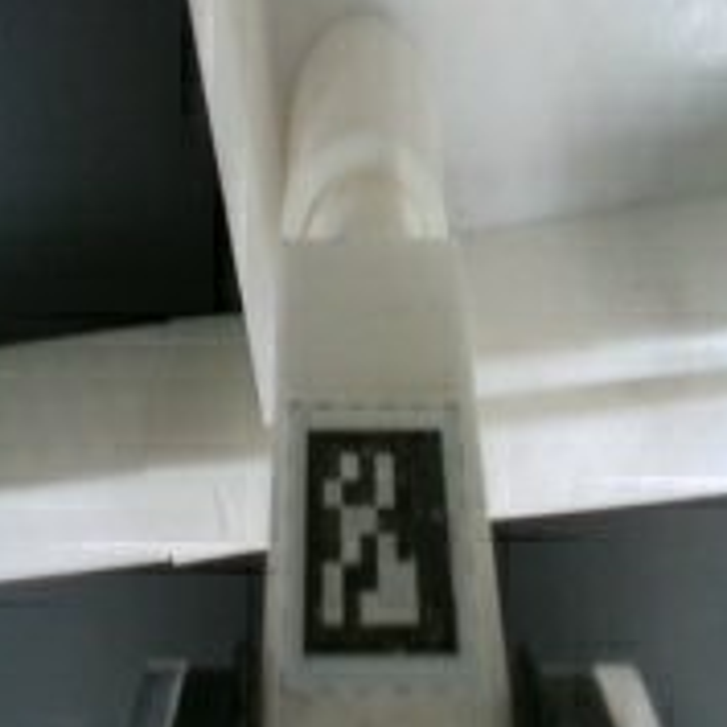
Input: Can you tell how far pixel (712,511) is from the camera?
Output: Roughly 21.5 cm from the viewpoint.
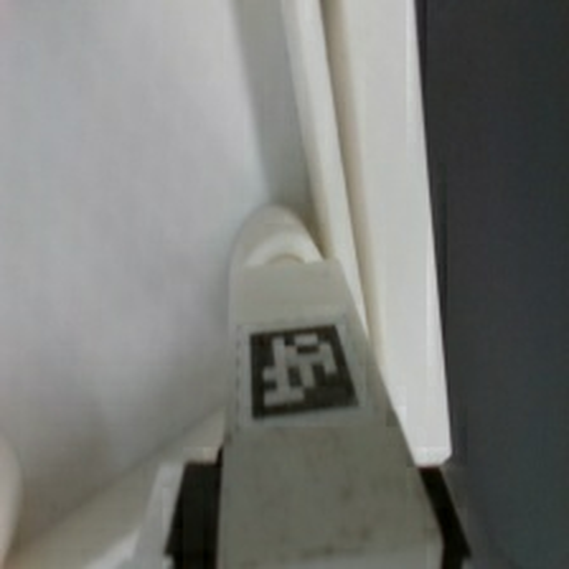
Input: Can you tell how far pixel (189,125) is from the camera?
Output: Roughly 13.7 cm from the viewpoint.
